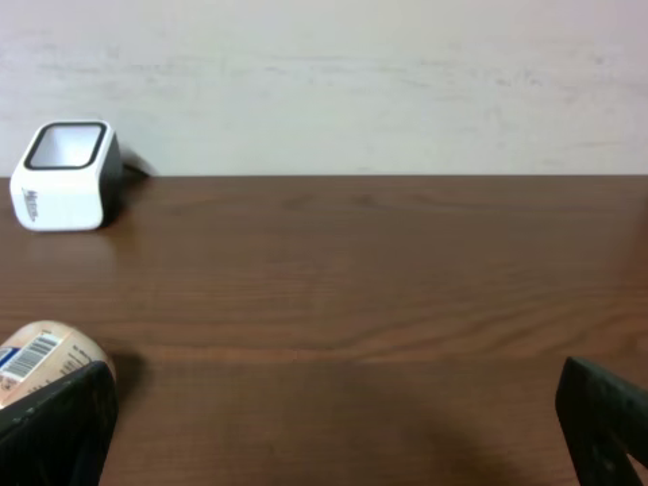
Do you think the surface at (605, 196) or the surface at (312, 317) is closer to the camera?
the surface at (312, 317)
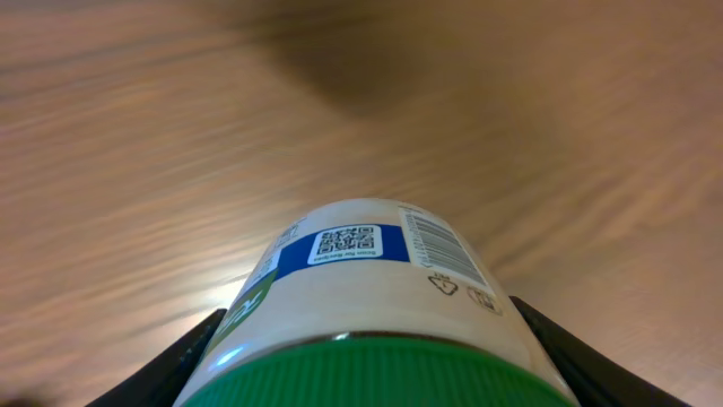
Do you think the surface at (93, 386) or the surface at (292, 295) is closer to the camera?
the surface at (292, 295)
